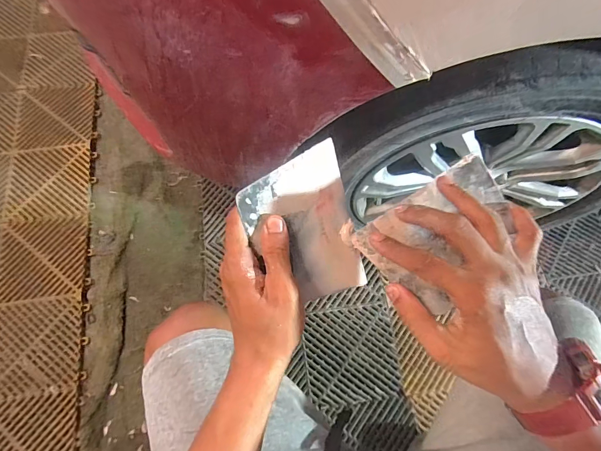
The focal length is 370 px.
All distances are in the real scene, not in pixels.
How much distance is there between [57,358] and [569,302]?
95.0cm

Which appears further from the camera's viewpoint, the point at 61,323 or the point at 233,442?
the point at 61,323

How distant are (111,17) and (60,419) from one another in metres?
0.781

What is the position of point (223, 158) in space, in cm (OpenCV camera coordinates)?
(-11.7, -10.2, 56.7)

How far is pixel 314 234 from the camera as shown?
34.6 cm

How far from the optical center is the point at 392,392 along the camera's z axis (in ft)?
2.599

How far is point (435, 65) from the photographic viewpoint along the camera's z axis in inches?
13.59

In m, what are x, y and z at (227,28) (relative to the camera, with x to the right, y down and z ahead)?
(-0.068, -0.184, 0.349)

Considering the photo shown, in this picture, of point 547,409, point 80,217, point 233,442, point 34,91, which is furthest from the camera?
point 34,91

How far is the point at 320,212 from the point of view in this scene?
0.345m

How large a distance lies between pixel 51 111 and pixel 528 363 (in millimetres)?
1201

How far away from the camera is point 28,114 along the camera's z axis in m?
1.003

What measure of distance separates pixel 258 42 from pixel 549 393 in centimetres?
38.1

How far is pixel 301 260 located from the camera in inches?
13.52

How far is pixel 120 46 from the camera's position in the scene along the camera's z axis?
1.320 ft

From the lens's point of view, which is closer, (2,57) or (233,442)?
(233,442)

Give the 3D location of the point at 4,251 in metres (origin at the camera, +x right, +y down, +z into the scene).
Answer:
(-0.697, 0.061, 0.880)

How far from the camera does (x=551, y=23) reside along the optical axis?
307 millimetres

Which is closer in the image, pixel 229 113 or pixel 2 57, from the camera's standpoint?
pixel 229 113

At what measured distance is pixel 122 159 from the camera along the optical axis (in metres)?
0.984

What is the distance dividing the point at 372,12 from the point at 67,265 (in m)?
0.875

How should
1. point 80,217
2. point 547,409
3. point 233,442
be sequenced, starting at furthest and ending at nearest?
1. point 80,217
2. point 233,442
3. point 547,409

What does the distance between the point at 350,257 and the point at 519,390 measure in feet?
0.553
